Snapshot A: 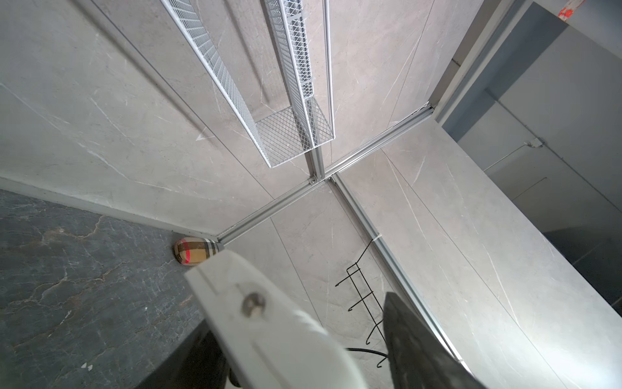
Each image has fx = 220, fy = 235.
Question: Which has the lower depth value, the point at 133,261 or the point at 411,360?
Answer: Pretty sure it's the point at 411,360.

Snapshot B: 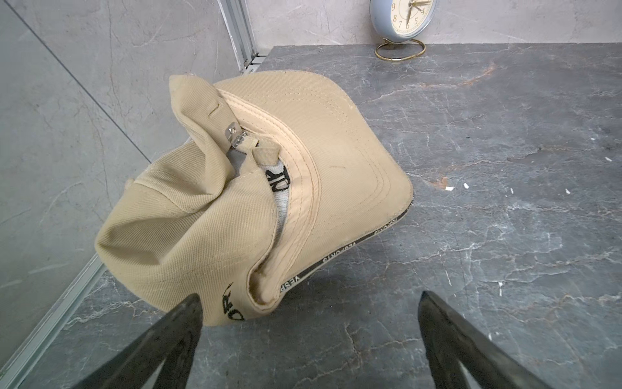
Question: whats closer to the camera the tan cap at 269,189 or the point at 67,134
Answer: Pretty sure it's the tan cap at 269,189.

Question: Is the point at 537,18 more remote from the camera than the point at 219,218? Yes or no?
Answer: yes

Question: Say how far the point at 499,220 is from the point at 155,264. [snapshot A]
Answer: About 99.3 centimetres apart.

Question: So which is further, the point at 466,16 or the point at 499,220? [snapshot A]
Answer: The point at 499,220 is more distant.

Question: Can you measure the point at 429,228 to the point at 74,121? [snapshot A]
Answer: I get 89.0 centimetres.

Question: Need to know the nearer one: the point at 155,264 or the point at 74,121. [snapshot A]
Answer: Closer: the point at 74,121

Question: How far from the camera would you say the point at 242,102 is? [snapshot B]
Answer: Its depth is about 20.1 centimetres.

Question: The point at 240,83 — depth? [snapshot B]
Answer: Maybe 20.1 centimetres.

